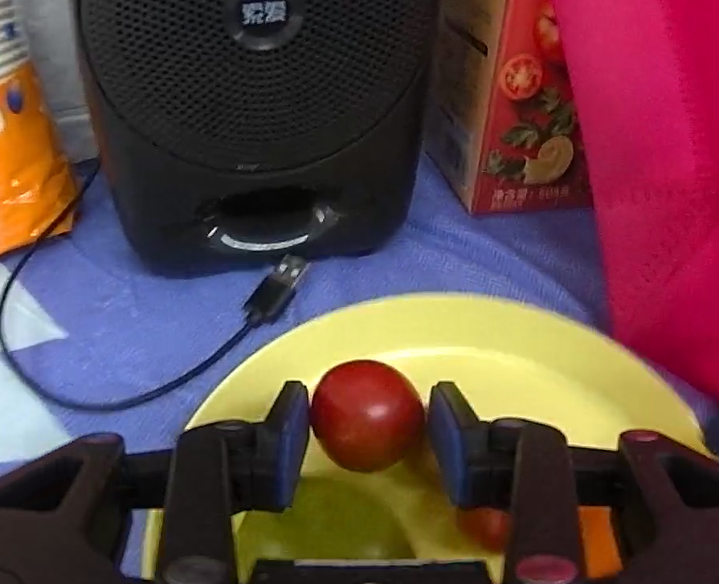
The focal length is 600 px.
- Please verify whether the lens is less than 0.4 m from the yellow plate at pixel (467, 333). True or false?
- True.
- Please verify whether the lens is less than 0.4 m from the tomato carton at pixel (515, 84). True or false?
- True.
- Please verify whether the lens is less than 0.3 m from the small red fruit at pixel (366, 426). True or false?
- True.
